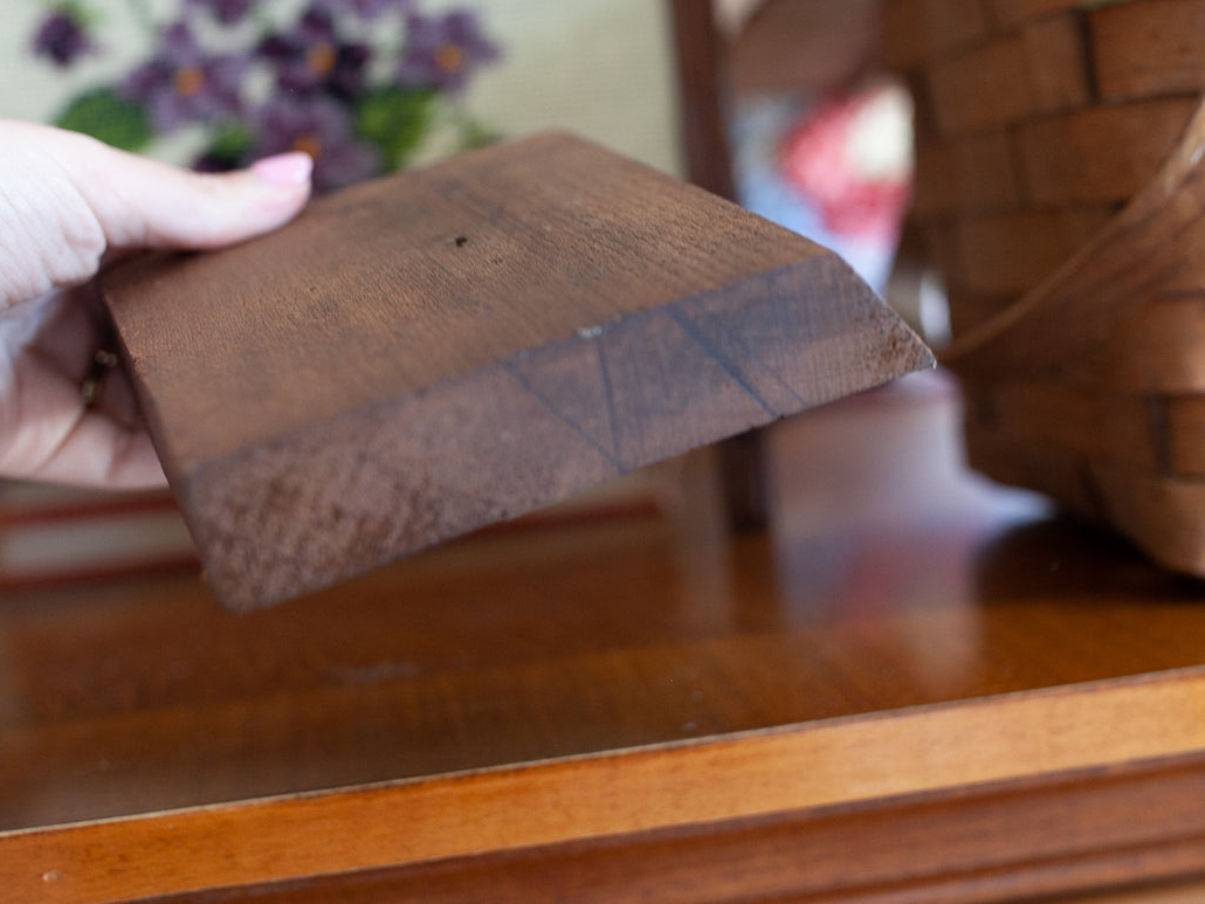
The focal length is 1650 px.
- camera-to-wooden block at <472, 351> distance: 0.400 m
